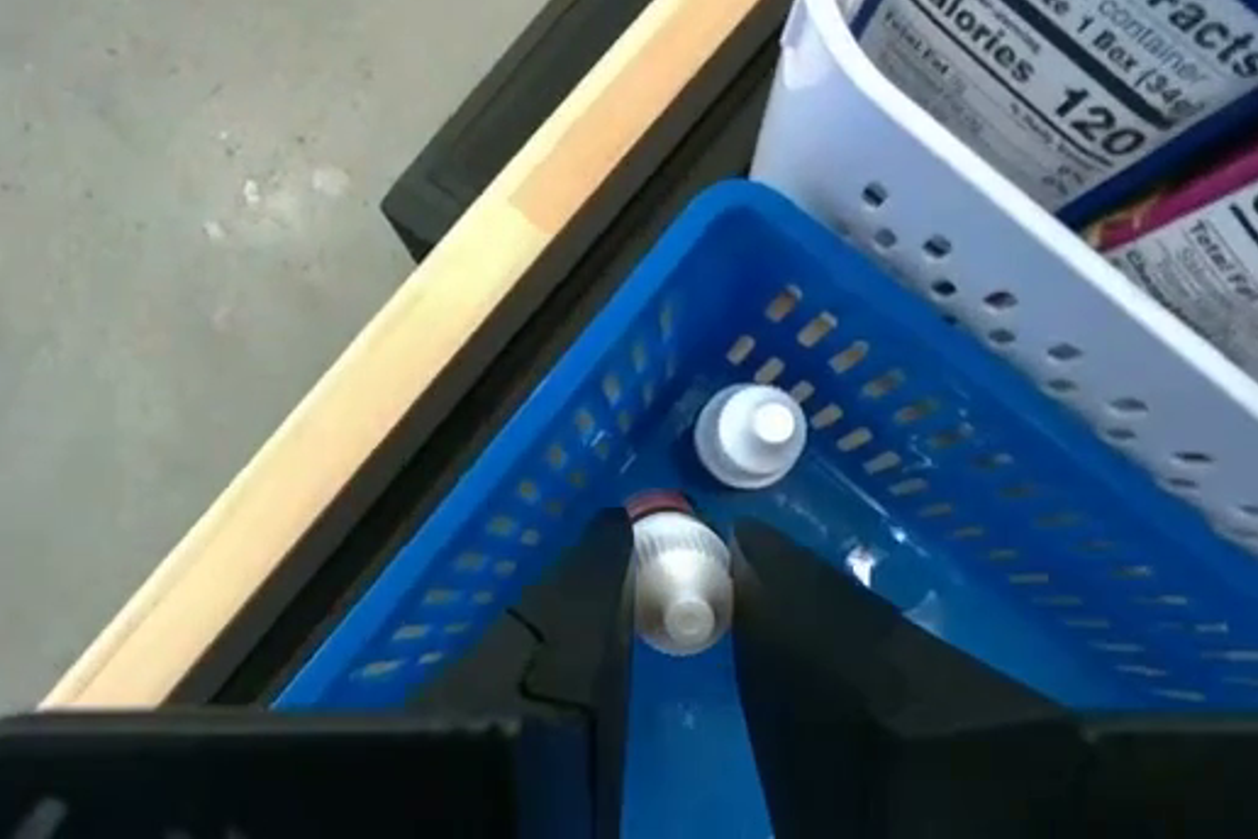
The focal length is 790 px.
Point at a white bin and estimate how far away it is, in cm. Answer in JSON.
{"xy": [856, 154], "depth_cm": 9.8}
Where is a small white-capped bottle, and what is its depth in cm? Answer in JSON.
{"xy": [749, 435], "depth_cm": 11.9}
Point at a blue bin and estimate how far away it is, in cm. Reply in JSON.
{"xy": [959, 493], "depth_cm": 14.0}
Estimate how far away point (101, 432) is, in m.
0.963
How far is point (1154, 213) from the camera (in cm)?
9.0
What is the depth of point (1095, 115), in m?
0.085
